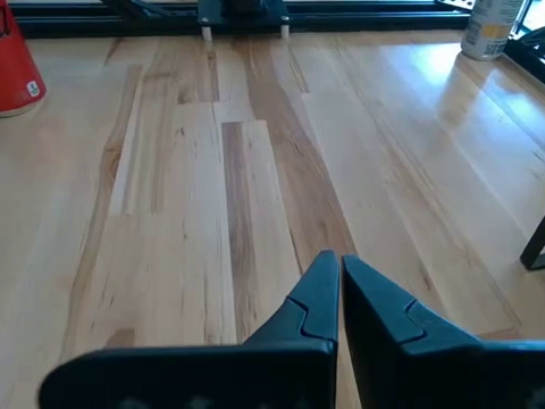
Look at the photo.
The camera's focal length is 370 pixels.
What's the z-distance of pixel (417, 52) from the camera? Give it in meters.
0.496 meters
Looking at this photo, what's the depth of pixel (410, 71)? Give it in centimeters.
45.7 centimeters
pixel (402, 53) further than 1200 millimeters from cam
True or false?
false
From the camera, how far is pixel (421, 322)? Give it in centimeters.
6.2 centimeters
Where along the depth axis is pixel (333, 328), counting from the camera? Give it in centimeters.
6.2 centimeters
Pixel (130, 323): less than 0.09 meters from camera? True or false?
false
